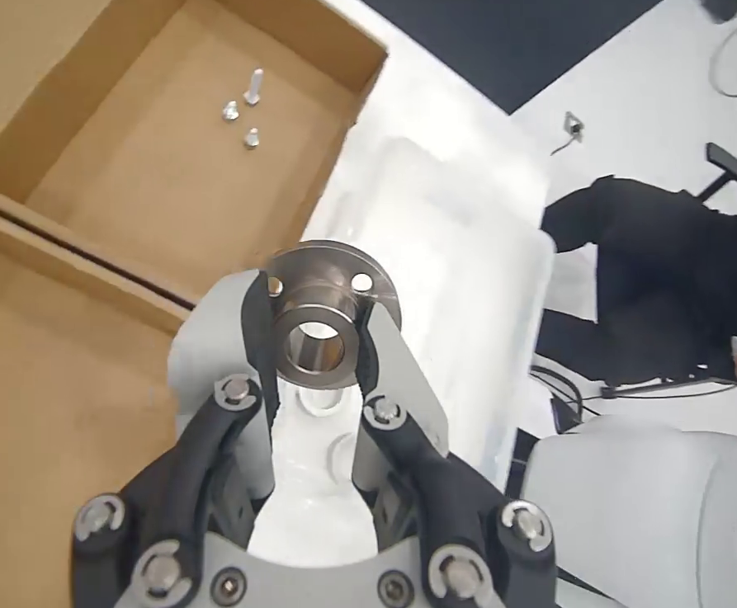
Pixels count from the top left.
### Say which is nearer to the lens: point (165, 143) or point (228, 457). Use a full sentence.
Comparing point (165, 143) and point (228, 457), the smaller distance from the camera belongs to point (228, 457).

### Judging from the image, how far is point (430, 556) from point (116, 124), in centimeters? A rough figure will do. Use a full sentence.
Measured point to point, point (430, 556) and point (116, 124) are 40 centimetres apart.

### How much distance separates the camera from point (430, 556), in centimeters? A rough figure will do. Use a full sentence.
The z-distance from the camera to point (430, 556) is 6 centimetres.

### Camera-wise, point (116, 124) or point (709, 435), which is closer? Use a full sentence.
Point (116, 124) and point (709, 435) differ in depth, and the closer of them is point (116, 124).

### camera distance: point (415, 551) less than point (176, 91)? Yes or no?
yes

